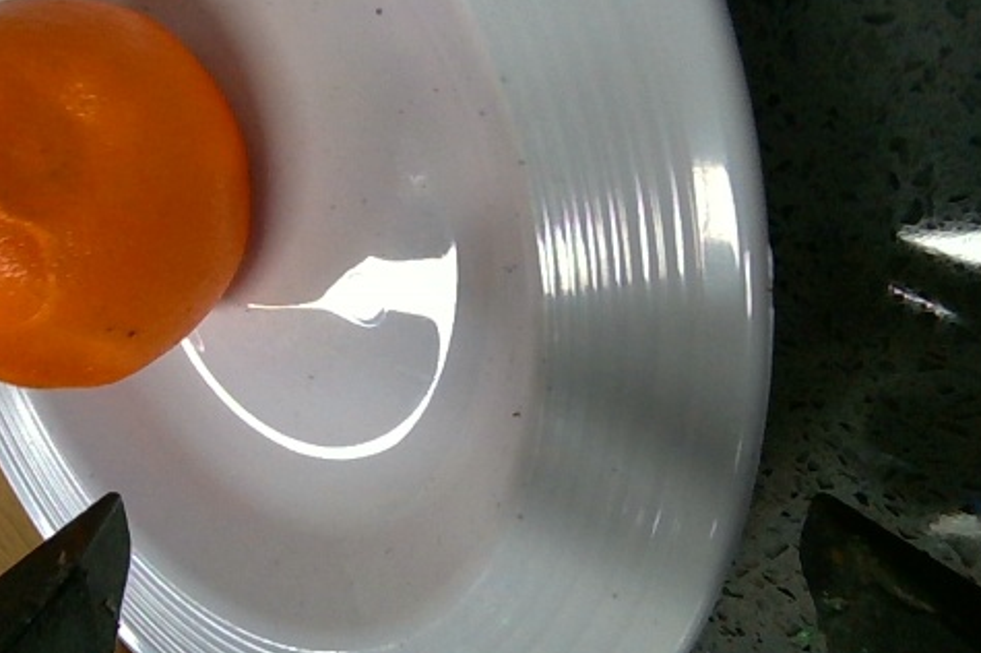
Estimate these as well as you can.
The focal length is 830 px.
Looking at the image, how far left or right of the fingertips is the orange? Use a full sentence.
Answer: The off-center distance of the orange from the gripper centerline is 62 mm left.
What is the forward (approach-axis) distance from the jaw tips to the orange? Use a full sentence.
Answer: The forward distance from the fingertips along the gripper's axis to the orange is 51 mm.
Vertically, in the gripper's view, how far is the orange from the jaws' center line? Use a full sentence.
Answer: In the wrist camera image, the vertical offset of the orange from the gripper's pointing line is 22 mm up.
